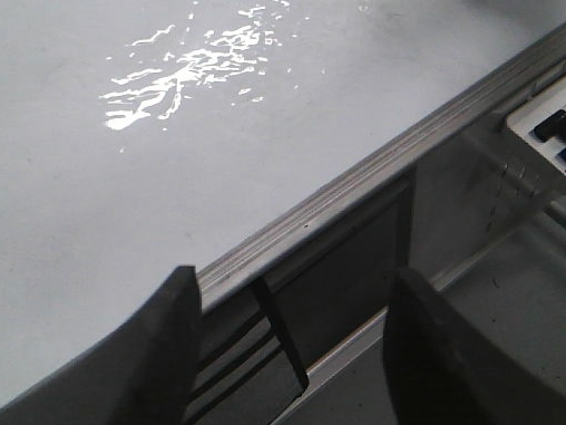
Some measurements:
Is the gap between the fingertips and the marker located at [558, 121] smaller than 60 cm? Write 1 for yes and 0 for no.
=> 1
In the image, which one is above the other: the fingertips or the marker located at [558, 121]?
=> the marker located at [558, 121]
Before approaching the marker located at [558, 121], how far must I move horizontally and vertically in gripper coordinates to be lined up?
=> right by 24.1 cm / down by 7.7 cm
